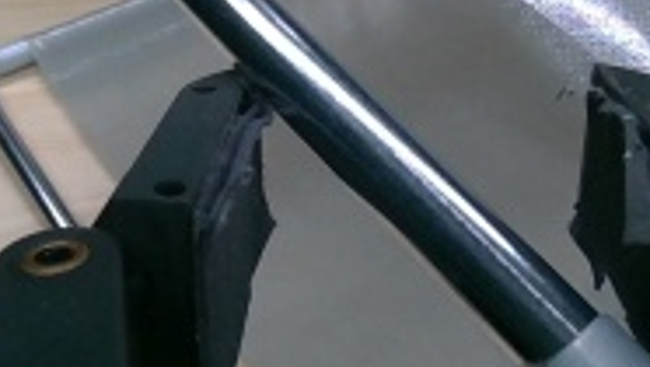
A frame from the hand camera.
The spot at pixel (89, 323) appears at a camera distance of 2.5 in.
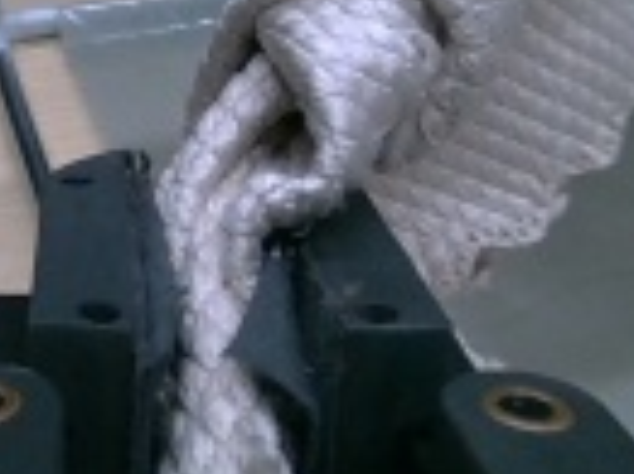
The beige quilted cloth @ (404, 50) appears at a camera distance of 4.1 in.
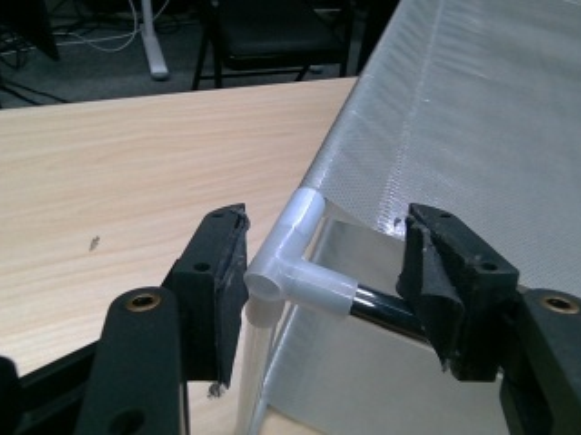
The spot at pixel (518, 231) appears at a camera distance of 7.6 in.
